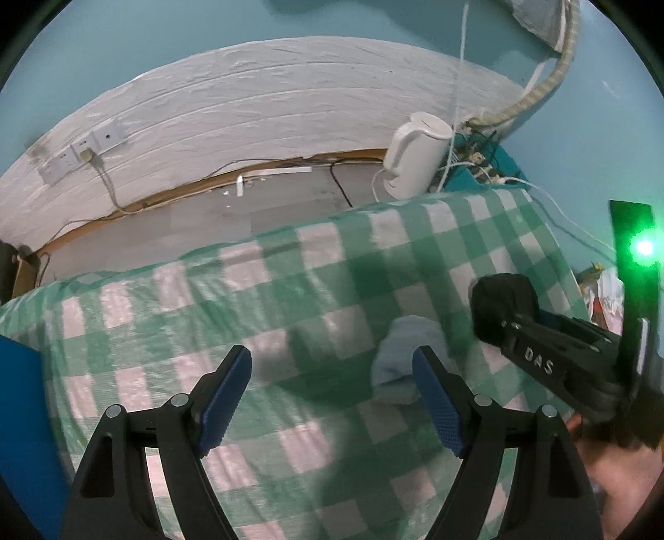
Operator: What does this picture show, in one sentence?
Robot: It shows a gripper's view of a green and white checked tablecloth with a small crumpled pale cloth on it, and another black gripper-like device at the right.
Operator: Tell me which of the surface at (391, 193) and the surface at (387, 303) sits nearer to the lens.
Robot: The surface at (387, 303)
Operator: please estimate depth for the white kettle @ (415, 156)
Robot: 22.8 inches
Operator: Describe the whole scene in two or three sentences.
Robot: A table covered with a green and white checked cloth stands against a wall, with a crumpled pale grey-blue cloth lying on it. Behind it are a white jug-like kettle, several cables and wall sockets on a white panelled strip below a light blue wall. Two black gripper fingers with blue pads reach in from the bottom, and at the right a hand is near another black device with a glowing green light.
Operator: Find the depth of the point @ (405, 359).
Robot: 5.7 inches
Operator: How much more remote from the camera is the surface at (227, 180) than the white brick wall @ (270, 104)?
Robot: 6.5 inches
